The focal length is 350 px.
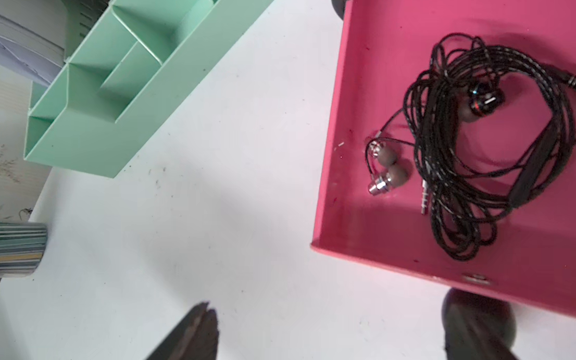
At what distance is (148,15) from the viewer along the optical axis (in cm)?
36.8

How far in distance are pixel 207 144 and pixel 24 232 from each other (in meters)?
0.328

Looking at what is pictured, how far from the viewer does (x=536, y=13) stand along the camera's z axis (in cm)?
16.8

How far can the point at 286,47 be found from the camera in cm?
31.0

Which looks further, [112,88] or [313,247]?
[112,88]

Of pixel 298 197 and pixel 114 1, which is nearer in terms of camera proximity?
pixel 298 197

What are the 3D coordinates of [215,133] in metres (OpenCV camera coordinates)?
(-0.069, -0.044, 0.349)

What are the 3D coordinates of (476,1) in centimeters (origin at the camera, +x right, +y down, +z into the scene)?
(11.4, -10.0, 18.9)

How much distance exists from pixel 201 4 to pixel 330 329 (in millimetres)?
325

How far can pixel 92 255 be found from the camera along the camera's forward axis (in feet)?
1.445

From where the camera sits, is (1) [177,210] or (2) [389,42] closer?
(2) [389,42]

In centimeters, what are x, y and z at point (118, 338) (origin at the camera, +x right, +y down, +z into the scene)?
(-15.6, 13.5, 37.2)

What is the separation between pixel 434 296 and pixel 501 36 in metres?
0.140

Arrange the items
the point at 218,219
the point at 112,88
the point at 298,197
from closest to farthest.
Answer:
the point at 298,197, the point at 218,219, the point at 112,88

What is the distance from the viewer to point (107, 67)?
1.310ft

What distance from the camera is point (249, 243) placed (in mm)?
289

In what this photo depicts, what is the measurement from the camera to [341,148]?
0.690ft

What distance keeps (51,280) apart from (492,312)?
512 mm

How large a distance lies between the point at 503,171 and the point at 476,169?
0.044 ft

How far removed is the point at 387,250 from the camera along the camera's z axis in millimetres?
204

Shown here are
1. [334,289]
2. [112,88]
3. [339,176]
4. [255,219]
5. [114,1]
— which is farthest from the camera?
[112,88]

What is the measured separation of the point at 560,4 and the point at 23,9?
19.13 inches

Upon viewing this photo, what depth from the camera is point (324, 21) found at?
28.7cm
